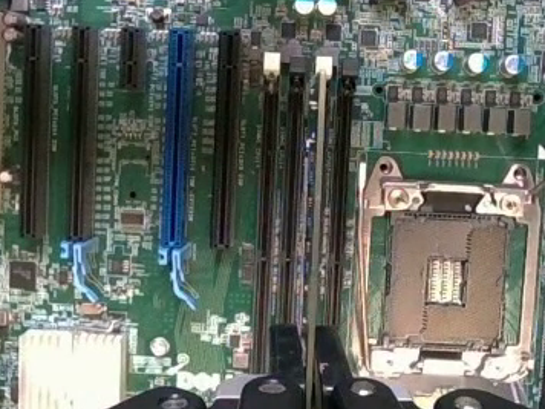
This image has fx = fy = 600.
Q: Am I right that the empty CPU socket is wider than 9 centimetres? Reply YES or NO.
A: NO.
Q: Let me know the depth of the empty CPU socket. Tell me briefly.
A: The camera sees the empty CPU socket at a depth of 25.5 centimetres.
